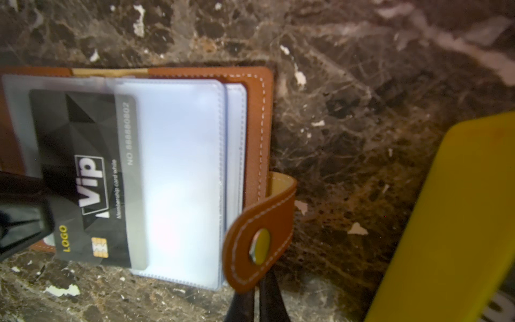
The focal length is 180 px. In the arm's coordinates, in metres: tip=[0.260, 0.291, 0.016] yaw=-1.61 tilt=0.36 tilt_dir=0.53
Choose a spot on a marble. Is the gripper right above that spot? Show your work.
Marble: pixel (381, 68)
Spot straight below the gripper: (255, 264)
Offset right in the picture ≈ 0.053 m
Offset up in the picture ≈ 0.090 m
Picture right, in the arm's axes = (cos(yaw), sin(yaw)) = (cos(-1.61), sin(-1.61)) = (-0.039, -0.999)
Picture up, in the arm's axes = (-sin(yaw), cos(yaw)) = (0.999, -0.039)
Move = offset right × picture right + offset up × picture up = 0.053 × (-0.039, -0.999) + 0.090 × (0.999, -0.039) = (0.088, -0.056) m
New position = tip + move = (0.260, 0.291) + (0.088, -0.056) = (0.348, 0.235) m
Distance to move = √(0.088² + (-0.056)²) = 0.104 m
Lined up (within 0.02 m)? 0.104 ≥ 0.02, so no
